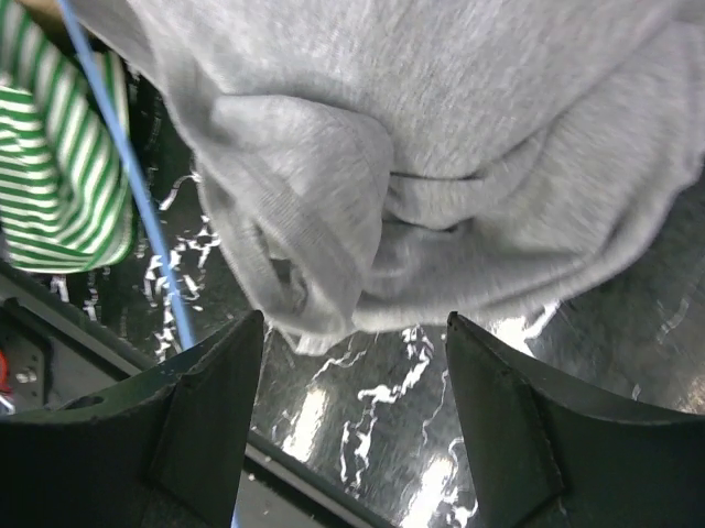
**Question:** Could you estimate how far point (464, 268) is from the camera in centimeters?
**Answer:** around 17.7 cm

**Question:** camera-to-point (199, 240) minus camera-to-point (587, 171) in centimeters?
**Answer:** around 12.8 cm

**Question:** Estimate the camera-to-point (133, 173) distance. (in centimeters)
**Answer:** around 27.2 cm

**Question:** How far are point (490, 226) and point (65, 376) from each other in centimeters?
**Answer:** around 38.5 cm

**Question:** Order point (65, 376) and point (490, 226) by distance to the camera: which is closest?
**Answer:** point (490, 226)

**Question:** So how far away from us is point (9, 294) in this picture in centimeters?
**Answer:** around 39.1 cm

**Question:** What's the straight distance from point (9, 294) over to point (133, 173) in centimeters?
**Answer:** around 22.9 cm

